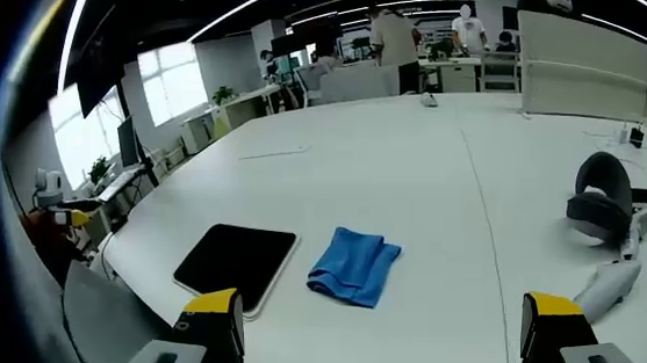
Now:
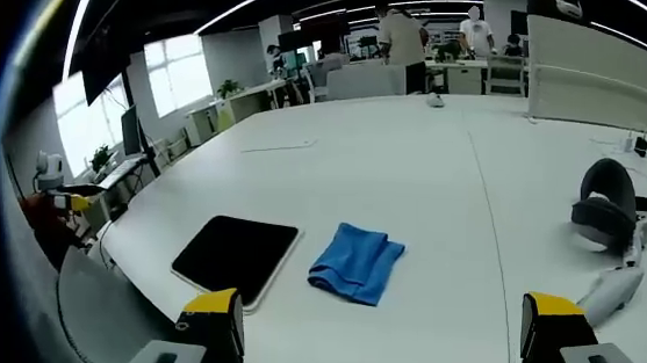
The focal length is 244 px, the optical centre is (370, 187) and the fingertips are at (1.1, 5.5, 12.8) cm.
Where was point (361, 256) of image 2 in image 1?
[358, 260]
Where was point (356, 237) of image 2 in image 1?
[352, 240]
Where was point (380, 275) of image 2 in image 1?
[377, 277]
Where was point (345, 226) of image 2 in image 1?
[342, 231]
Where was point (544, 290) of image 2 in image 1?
[543, 289]
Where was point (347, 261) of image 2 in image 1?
[345, 265]
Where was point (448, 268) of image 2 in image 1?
[444, 268]
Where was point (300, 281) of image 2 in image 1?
[299, 286]
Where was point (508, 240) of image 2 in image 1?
[503, 238]
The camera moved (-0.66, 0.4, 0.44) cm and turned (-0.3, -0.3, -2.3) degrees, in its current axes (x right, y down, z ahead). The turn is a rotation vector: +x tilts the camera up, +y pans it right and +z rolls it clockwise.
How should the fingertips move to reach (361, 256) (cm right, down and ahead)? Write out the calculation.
In image 1: (358, 260)
Lens distortion: small
Without the rotation = (358, 260) rotated by (0.3, 0.3, 2.3) degrees = (356, 258)
Parallax in x = 356 - 361 = -5 px, too small to triangulate
Estimated depth ≈ 29.7 cm
Right of the camera ≈ -1.1 cm
Down from the camera ≈ 8.7 cm
Offset = (right, down, depth) - fingertips = (-1.1, 8.7, 29.7) - (1.1, 5.5, 12.8) = (-2.2, 3.2, 16.9) cm
Between the fingers? no
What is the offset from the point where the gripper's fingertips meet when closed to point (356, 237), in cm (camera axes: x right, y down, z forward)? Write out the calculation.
In image 1: (352, 240)
Lens distortion: small
Without the rotation = (352, 240) rotated by (0.3, 0.3, 2.3) degrees = (351, 238)
Parallax in x = 351 - 356 = -5 px, too small to triangulate
Estimated depth ≈ 32.4 cm
Right of the camera = (x - centre x) * depth / focal length = (356 - 370) * 32.4 / 244 = -1.9 cm
Down from the camera = (y - centre y) * depth / focal length = (237 - 187) * 32.4 / 244 = 6.6 cm
Offset = (right, down, depth) - fingertips = (-1.9, 6.6, 32.4) - (1.1, 5.5, 12.8) = (-3.0, 1.1, 19.6) cm
Between the fingers? no
